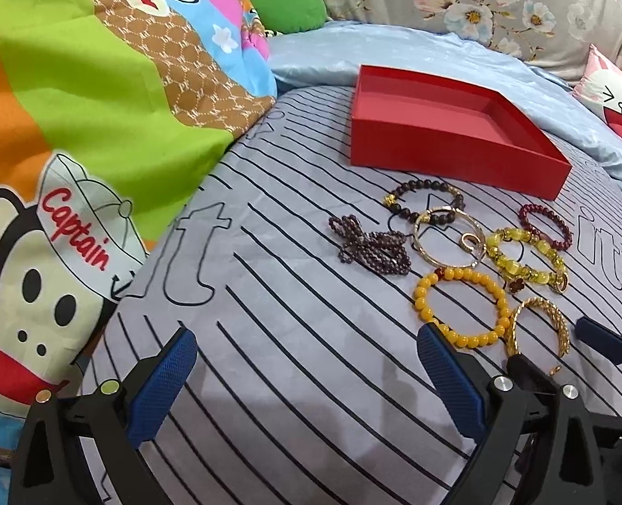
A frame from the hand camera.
est. distance the surface at (398, 359) to the empty red box at (439, 139) (mm) = 182
the empty red box at (439, 139) range from camera (mm) = 209
more distant: the light blue sheet at (394, 48) or the surface at (398, 359) = light blue sheet at (394, 48)
lens-to-surface at (190, 466) distance (mm) = 99
depth of the surface at (274, 238) (mm) = 196
the surface at (220, 477) z distance from camera (mm) = 98
the surface at (347, 293) camera range (mm) = 168
